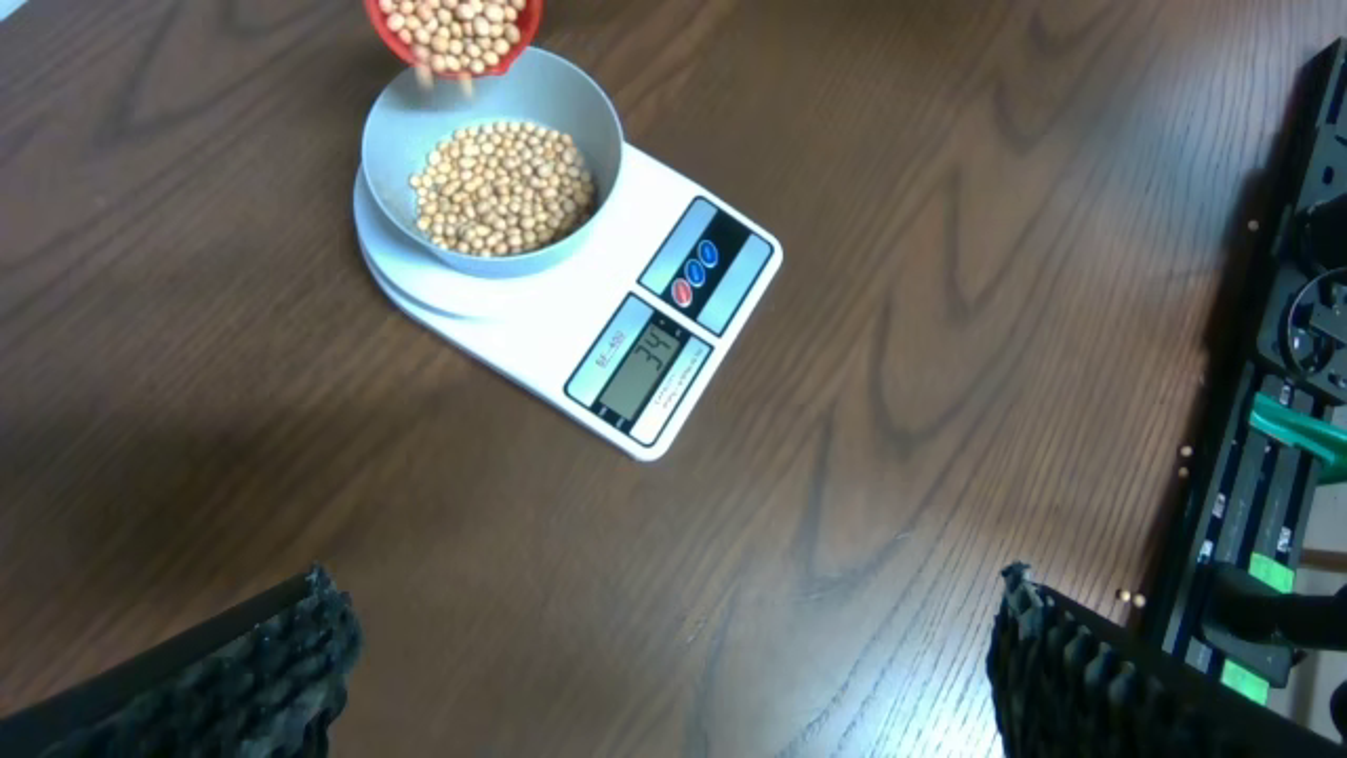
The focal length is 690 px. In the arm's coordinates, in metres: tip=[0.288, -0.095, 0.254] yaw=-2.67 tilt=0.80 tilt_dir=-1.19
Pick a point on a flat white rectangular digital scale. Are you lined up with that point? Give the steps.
Flat white rectangular digital scale: at (695, 316)
Going straight down, the gripper lands at: (625, 621)
Offset right in the picture ≈ 0.032 m
Offset up in the picture ≈ 0.158 m
Picture right, in the arm's axes = (cos(yaw), sin(yaw)) = (cos(-2.67), sin(-2.67)) = (-0.891, -0.454)
Picture up, in the arm's axes = (-sin(yaw), cos(yaw)) = (0.454, -0.891)
Move = offset right × picture right + offset up × picture up = 0.032 × (-0.891, -0.454) + 0.158 × (0.454, -0.891) = (0.043, -0.155) m
New position = tip + move = (0.288, -0.095) + (0.043, -0.155) = (0.331, -0.250) m
Distance to move = √(0.043² + (-0.155)²) = 0.161 m
Lined up (within 0.02 m)? 0.161 ≥ 0.02, so no
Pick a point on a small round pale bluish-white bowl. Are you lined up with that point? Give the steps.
Small round pale bluish-white bowl: at (596, 129)
Going straight down, the gripper lands at: (625, 621)
Offset right in the picture ≈ -0.025 m
Offset up in the picture ≈ 0.234 m
Picture right, in the arm's axes = (cos(yaw), sin(yaw)) = (cos(-2.67), sin(-2.67)) = (-0.891, -0.454)
Picture up, in the arm's axes = (-sin(yaw), cos(yaw)) = (0.454, -0.891)
Move = offset right × picture right + offset up × picture up = -0.025 × (-0.891, -0.454) + 0.234 × (0.454, -0.891) = (0.129, -0.197) m
New position = tip + move = (0.288, -0.095) + (0.129, -0.197) = (0.417, -0.292) m
Distance to move = √(0.129² + (-0.197)²) = 0.235 m
Lined up (within 0.02 m)? 0.235 ≥ 0.02, so no
